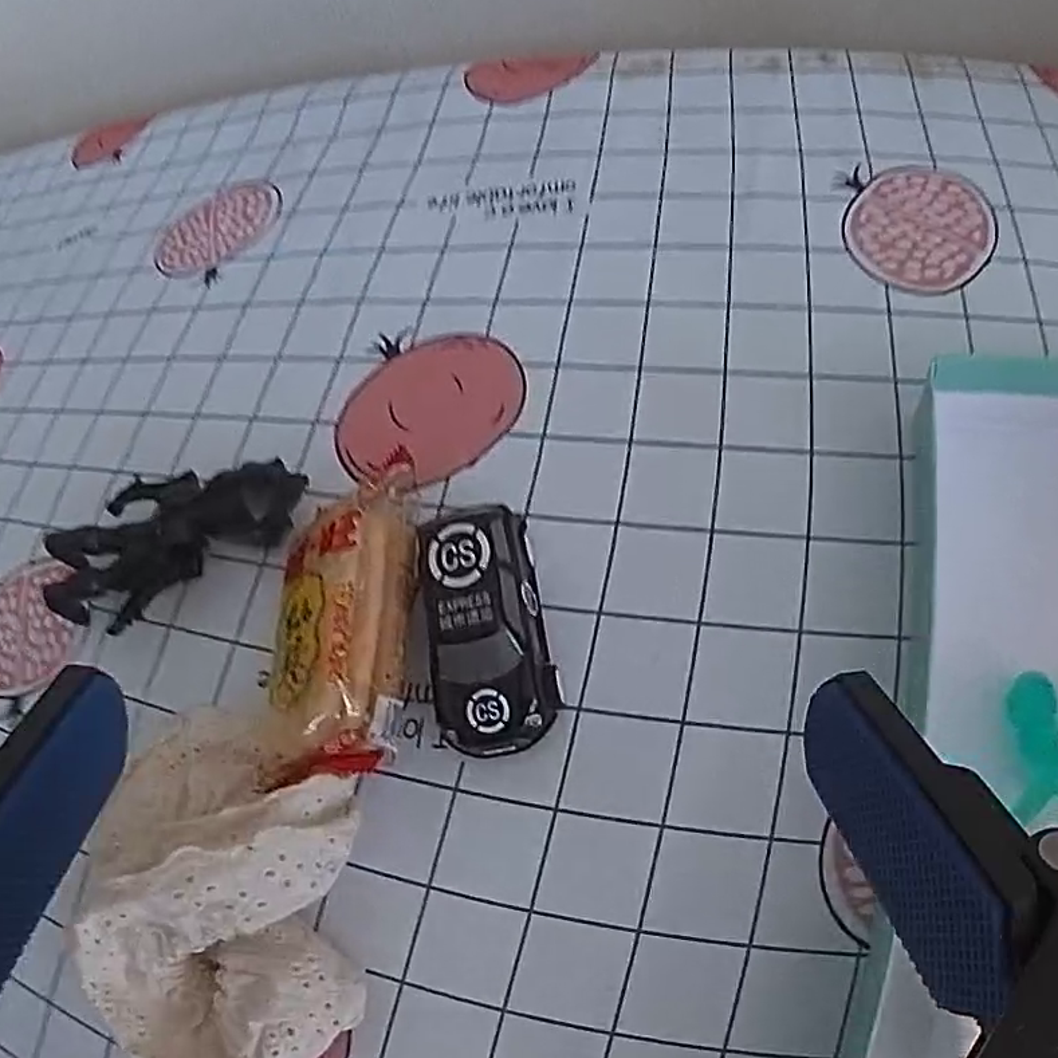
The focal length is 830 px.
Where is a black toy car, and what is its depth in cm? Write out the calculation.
Pixel: (488, 628)
Edge pixels: (462, 511), (507, 752)
Apparent size = √((507 − 462)² + (752 − 511)²) = 245 px
True size ≈ 6.8 cm
Distance = focal length × true size ÷ apparent size = 830 × 6.8 ÷ 245 = 23.0 cm
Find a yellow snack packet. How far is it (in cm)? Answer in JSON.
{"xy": [345, 628], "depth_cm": 21.3}
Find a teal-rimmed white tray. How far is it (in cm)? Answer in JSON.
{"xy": [928, 547], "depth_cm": 19.0}
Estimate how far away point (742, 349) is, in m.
0.268
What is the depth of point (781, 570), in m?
0.223
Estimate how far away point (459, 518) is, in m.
0.234
